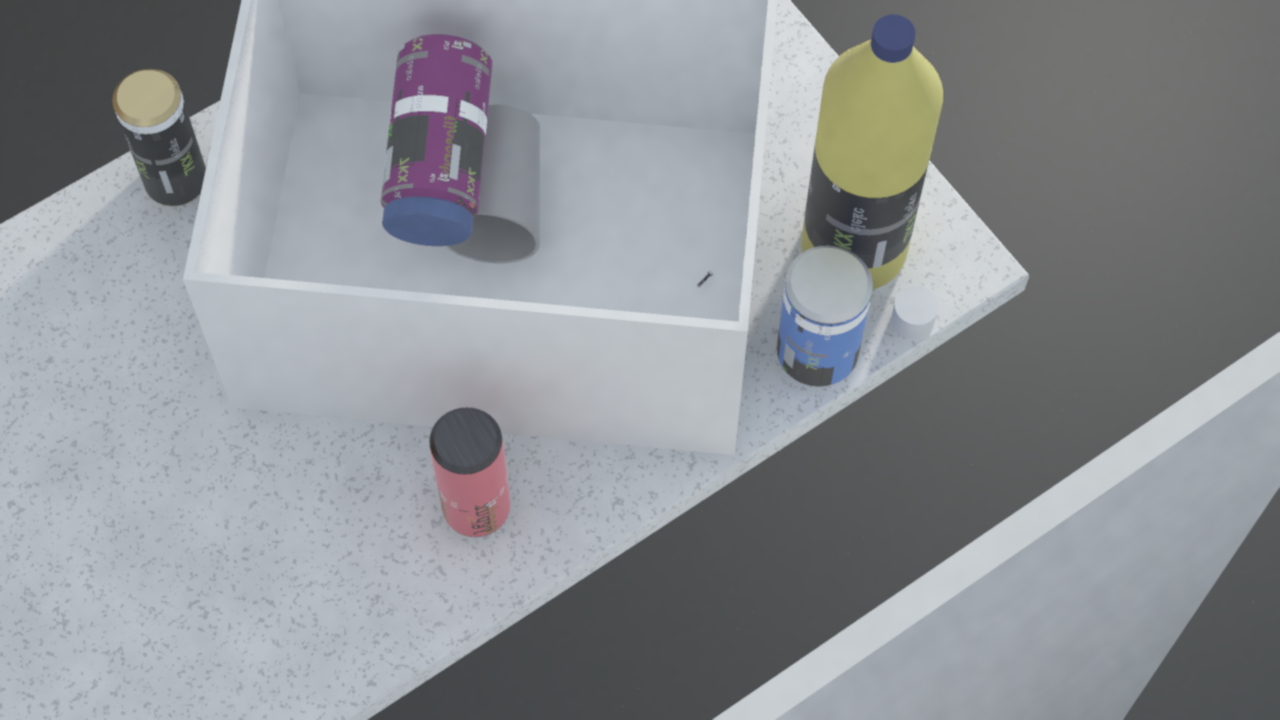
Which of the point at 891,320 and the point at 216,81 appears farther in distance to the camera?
the point at 216,81

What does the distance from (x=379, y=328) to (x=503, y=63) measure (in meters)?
0.31

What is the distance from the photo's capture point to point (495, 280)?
1860 mm

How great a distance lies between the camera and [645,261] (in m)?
1.87

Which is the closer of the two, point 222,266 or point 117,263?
point 222,266

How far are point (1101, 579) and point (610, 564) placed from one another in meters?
1.03

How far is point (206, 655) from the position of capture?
1725mm

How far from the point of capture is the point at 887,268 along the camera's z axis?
183.6 centimetres

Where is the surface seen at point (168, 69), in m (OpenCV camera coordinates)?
(-0.578, -0.356, 2.802)

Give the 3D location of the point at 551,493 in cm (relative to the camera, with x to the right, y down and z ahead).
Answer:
(-6.9, 10.4, 178.3)

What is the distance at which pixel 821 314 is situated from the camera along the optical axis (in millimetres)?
1714

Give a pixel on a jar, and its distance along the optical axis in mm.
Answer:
[436, 140], 1742 mm

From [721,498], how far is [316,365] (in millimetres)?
915

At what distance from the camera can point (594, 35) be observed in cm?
181.2

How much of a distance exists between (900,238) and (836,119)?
17.5 cm

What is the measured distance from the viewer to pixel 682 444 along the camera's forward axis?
70.41 inches

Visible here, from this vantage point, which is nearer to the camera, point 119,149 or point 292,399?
point 292,399

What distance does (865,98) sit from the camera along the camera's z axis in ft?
5.36
